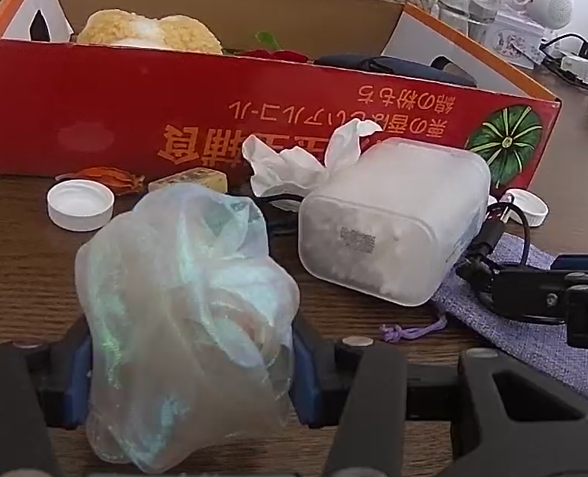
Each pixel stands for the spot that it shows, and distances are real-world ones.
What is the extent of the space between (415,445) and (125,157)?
18.2 centimetres

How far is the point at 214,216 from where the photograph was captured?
5.02 inches

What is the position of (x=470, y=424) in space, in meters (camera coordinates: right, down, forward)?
(0.029, 0.030, 0.085)

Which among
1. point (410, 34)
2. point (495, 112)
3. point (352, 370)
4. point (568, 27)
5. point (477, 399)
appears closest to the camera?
point (477, 399)

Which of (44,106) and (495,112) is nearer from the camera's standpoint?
(44,106)

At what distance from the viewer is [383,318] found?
231 mm

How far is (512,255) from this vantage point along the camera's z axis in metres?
0.29

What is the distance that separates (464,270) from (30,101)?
0.21 meters

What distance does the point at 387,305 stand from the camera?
23.8 centimetres

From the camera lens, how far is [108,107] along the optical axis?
0.24 metres

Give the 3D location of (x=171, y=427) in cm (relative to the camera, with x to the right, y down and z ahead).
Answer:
(-2.5, 4.2, 11.8)

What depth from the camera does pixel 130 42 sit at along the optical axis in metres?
0.30

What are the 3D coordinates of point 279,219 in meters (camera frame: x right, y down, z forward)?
(-0.007, -0.009, 0.266)

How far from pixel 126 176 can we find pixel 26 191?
5.0 cm

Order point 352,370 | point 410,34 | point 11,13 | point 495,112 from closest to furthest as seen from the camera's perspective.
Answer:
point 352,370 → point 11,13 → point 495,112 → point 410,34

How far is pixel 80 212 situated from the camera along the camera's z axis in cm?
23.2

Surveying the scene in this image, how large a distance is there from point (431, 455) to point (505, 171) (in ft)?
0.69

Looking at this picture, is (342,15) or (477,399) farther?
(342,15)

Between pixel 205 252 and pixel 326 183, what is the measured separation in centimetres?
12.6

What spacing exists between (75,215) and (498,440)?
0.664 feet

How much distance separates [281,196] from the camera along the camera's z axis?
259 millimetres

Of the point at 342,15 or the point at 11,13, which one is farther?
the point at 342,15

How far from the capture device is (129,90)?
0.787ft
